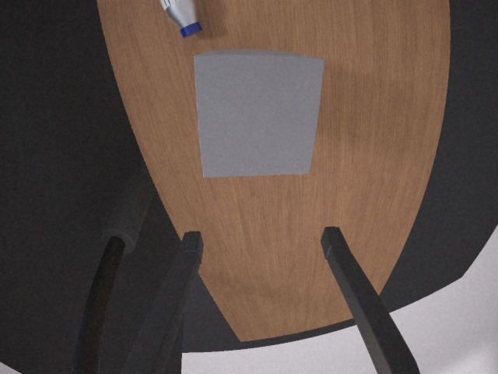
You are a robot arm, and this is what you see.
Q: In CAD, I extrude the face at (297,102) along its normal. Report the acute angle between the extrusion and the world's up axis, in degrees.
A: ~0 deg
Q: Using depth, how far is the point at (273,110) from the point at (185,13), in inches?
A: ~9 in
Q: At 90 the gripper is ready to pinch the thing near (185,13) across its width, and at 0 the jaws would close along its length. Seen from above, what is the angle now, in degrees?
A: ~71 deg
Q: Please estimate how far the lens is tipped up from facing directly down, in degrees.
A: ~35 deg
